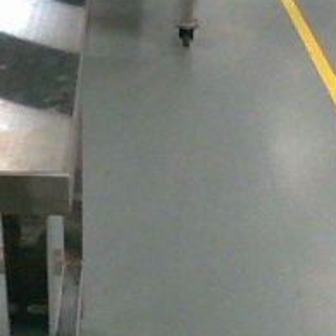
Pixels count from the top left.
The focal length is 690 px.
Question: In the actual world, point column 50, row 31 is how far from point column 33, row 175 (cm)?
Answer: 29.5

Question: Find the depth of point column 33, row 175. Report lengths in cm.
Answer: 50.5

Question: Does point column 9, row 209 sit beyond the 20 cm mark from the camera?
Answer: Yes

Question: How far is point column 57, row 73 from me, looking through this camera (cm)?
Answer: 65.8

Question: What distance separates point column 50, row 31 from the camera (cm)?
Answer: 75.2

